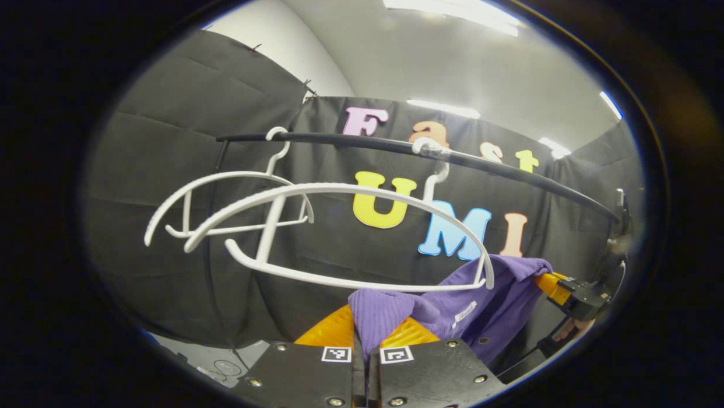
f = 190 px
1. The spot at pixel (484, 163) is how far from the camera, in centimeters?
20.2 centimeters
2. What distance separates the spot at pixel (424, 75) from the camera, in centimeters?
203.3 centimeters
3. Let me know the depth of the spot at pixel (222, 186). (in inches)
29.9 inches
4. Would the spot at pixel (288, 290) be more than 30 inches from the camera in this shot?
Yes
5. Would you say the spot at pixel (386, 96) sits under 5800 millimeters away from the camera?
Yes
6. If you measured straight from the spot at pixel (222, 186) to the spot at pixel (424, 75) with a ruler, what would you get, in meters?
2.958 meters
